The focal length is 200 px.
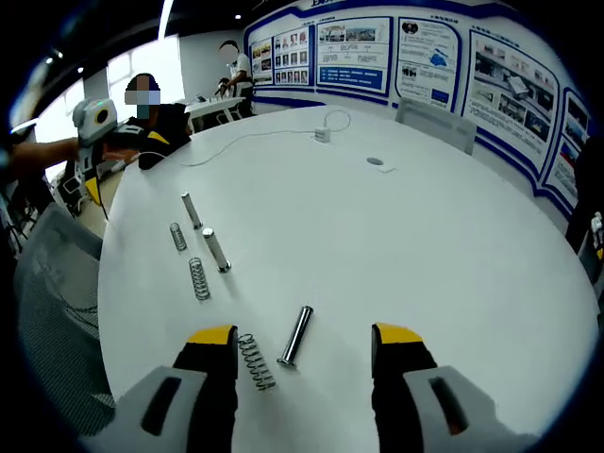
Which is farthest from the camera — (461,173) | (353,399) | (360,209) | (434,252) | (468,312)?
(461,173)

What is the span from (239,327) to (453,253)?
0.935 feet

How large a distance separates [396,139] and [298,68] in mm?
2981

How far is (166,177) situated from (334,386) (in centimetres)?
52.9

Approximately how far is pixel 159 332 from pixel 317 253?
20.5 centimetres

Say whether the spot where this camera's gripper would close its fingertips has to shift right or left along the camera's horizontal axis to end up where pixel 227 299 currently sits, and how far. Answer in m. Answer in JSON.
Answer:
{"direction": "left", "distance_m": 0.084}

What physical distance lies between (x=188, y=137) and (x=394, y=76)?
2.11 metres

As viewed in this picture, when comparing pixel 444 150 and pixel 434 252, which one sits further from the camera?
pixel 444 150

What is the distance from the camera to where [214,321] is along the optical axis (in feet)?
0.55

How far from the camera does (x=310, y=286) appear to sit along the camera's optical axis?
0.20 meters

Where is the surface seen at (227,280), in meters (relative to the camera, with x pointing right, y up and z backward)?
(-0.085, -0.052, -0.203)

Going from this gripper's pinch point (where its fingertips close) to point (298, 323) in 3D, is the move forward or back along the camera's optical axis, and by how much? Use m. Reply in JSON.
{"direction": "forward", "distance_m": 0.037}

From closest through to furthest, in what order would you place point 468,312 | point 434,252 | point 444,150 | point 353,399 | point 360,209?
point 353,399
point 468,312
point 434,252
point 360,209
point 444,150

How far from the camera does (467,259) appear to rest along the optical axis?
0.22 m

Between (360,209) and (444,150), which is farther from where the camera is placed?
(444,150)

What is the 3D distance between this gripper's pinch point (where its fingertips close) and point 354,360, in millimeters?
64

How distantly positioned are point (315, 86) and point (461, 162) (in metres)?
2.75

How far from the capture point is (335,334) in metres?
0.16

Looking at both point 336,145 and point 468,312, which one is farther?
point 336,145

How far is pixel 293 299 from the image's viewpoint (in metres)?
0.19

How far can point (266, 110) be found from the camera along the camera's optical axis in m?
3.70

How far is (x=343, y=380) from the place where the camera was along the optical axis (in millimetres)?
131

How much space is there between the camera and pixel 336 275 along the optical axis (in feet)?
0.69

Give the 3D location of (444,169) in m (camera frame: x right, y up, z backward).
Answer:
(0.385, 0.177, -0.431)

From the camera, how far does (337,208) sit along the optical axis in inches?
11.49

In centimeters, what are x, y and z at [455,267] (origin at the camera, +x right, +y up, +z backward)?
(20.0, -4.5, -20.9)

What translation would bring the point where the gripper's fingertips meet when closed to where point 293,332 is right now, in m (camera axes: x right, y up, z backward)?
(-0.014, -0.023, -0.031)
